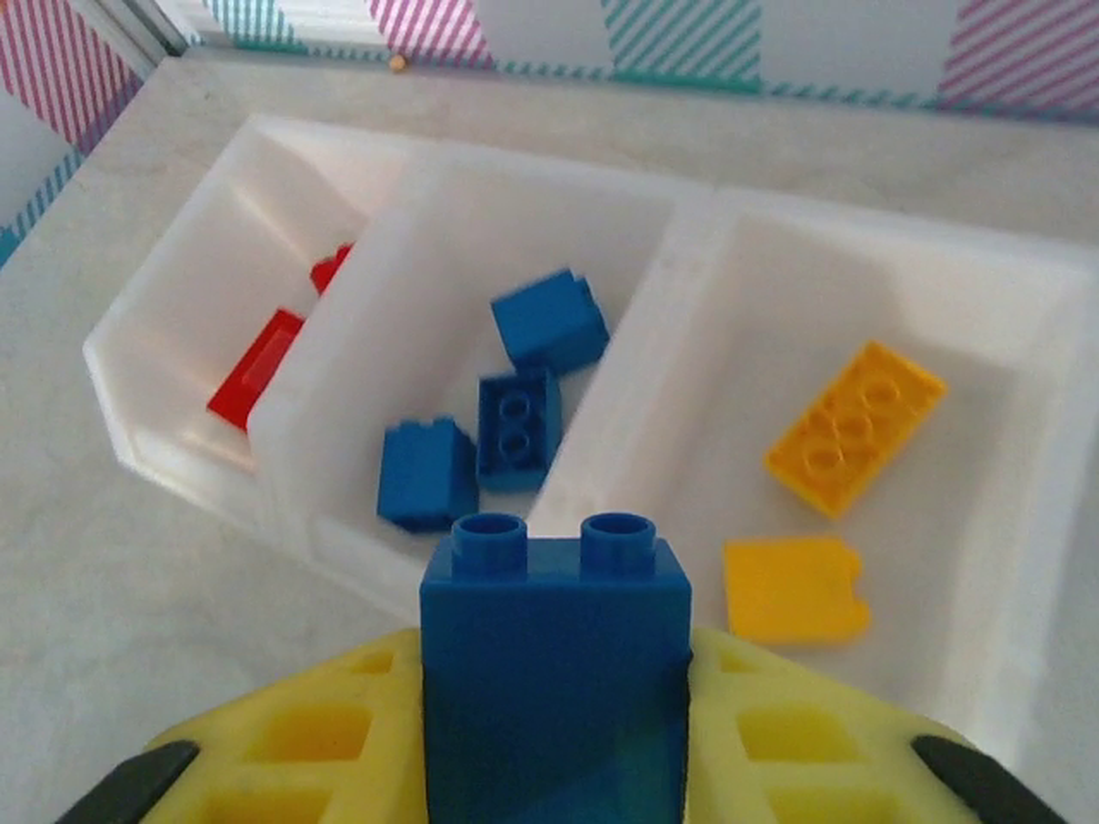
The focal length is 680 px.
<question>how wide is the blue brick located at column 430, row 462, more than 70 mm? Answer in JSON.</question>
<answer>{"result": false}</answer>
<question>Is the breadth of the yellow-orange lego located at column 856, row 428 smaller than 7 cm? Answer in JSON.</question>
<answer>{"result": true}</answer>
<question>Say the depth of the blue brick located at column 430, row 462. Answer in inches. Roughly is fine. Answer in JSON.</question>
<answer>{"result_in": 11}</answer>
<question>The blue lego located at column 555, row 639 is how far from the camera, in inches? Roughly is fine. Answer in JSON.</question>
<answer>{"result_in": 3}</answer>
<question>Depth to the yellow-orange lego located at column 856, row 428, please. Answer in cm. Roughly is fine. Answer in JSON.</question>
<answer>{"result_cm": 24}</answer>
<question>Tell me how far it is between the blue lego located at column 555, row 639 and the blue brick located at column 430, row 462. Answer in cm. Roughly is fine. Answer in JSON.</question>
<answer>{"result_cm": 20}</answer>
